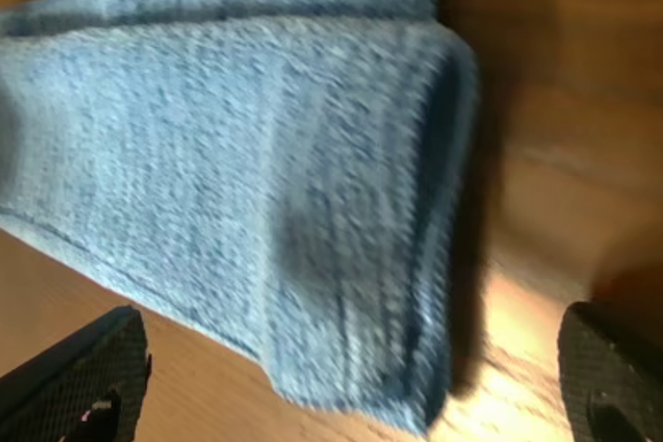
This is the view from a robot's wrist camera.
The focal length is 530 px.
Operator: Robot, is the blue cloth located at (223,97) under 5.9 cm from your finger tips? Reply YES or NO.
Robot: NO
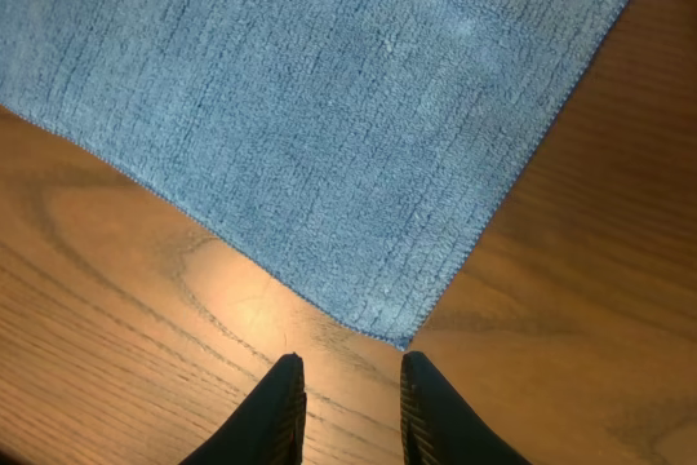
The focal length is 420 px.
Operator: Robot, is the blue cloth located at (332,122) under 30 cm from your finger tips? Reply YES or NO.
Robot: YES
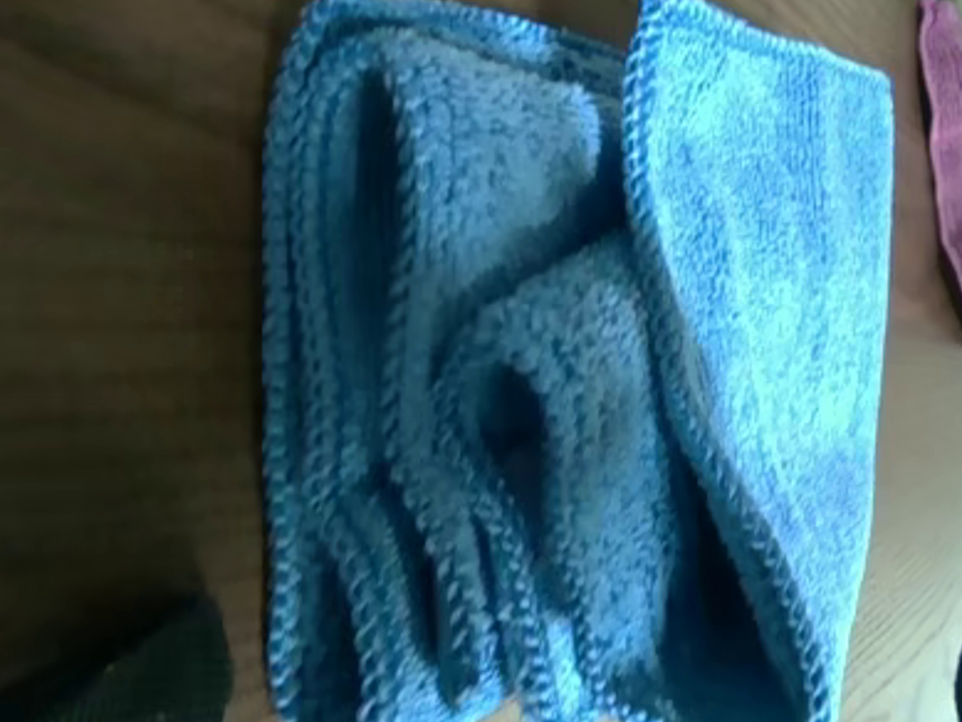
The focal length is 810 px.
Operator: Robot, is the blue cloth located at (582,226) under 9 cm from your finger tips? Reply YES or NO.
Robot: YES
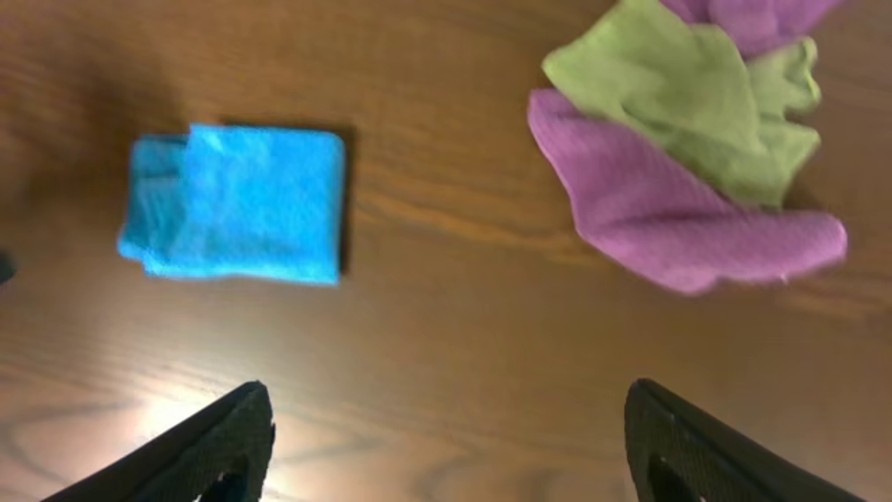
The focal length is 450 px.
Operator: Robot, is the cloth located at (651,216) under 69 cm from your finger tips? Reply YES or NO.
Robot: YES
